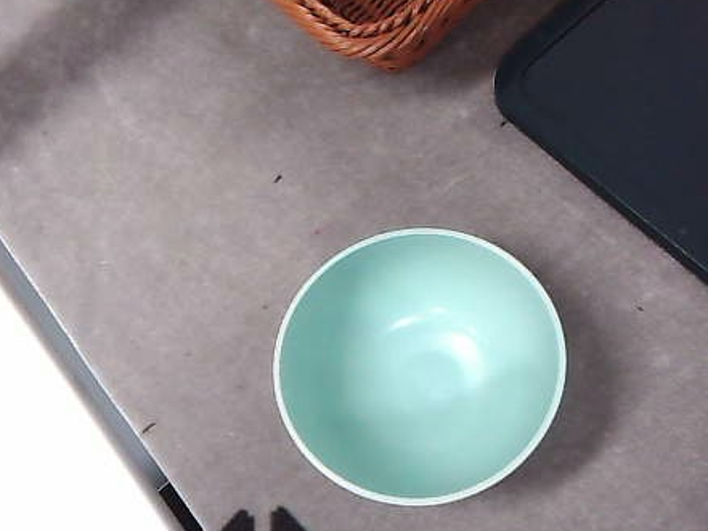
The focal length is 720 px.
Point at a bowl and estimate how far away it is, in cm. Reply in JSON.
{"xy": [421, 364], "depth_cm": 35.3}
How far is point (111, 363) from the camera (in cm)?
41.1
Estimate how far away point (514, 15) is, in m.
0.393
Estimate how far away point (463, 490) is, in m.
0.299
